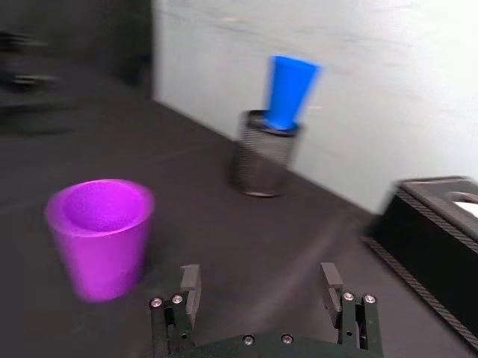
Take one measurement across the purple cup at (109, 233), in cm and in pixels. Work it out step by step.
True span ≈ 9.4 cm
Endpoints: (89, 181), (131, 288)
Span in pixels = √((131 − 89)² + (288 − 181)²) = 115 px
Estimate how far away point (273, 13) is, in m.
0.712
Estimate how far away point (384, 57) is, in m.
0.586
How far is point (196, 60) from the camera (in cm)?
92.5
